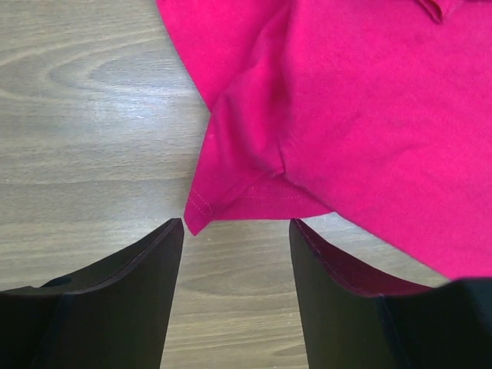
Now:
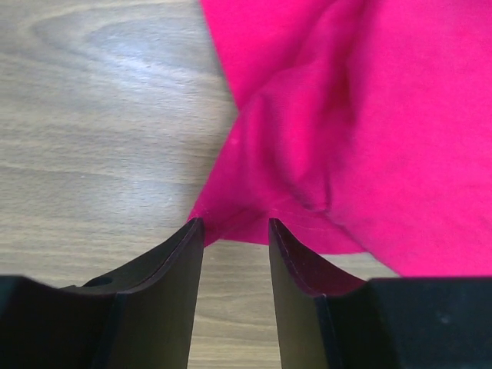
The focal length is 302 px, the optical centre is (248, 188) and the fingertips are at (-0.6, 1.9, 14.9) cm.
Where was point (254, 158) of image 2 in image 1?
[228, 145]
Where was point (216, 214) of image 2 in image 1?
[208, 198]
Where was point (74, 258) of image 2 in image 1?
[96, 255]
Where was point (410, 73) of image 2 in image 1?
[329, 63]
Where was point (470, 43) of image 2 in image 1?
[377, 37]
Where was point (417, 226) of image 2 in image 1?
[369, 184]
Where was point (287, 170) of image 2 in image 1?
[251, 147]
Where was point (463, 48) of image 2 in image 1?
[372, 40]
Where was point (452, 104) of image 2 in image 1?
[373, 83]
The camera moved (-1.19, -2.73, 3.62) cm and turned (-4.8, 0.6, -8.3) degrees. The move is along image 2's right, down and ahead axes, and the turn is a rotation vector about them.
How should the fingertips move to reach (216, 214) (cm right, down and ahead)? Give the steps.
In image 1: (208, 198)
Lens distortion: small
Corrected for the turn = (208, 198) rotated by (4.8, -0.6, 8.3) degrees = (206, 167)
Parallax in y = 167 − 214 = -47 px
Pixels from centre = 167 − 188 = -21 px
Depth = (focal length × move down − pixels from centre × move ahead) / parallax = (302 × (-2.73) − (-21) × 3.62) / (-47) = (-824.46 − (-76.02)) / (-47) = -748.44 / (-47) = 15.9 cm
Right of the camera = (x − centre x) × depth / focal length = (216 − 248) × 15.9 / 302 = -1.7 cm
Down from the camera = (y − centre y) × depth / focal length = (214 − 188) × 15.9 / 302 = 1.4 cm
Offset = (right, down, depth) − fingertips = (-1.7, 1.4, 15.9) − (-0.6, 1.9, 14.9) = (-1.1, -0.5, 1.0) cm
Between the fingers? maybe
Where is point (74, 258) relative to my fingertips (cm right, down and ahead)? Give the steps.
In image 1: (96, 255)
Lens distortion: small
Corrected for the turn = (96, 255) rotated by (4.8, -0.6, 8.3) degrees = (88, 207)
Parallax in y = 207 − 258 = -51 px
Pixels from centre = 207 − 188 = 19 px
Depth = (focal length × move down − pixels from centre × move ahead) / parallax = (302 × (-2.73) − 19 × 3.62) / (-51) = (-824.46 − 68.78) / (-51) = -893.24 / (-51) = 17.5 cm
Right of the camera = (x − centre x) × depth / focal length = (74 − 248) × 17.5 / 302 = -10.1 cm
Down from the camera = (y − centre y) × depth / focal length = (258 − 188) × 17.5 / 302 = 4.1 cm
Offset = (right, down, depth) − fingertips = (-10.1, 4.1, 17.5) − (-0.6, 1.9, 14.9) = (-9.5, 2.2, 2.6) cm
Between the fingers? no
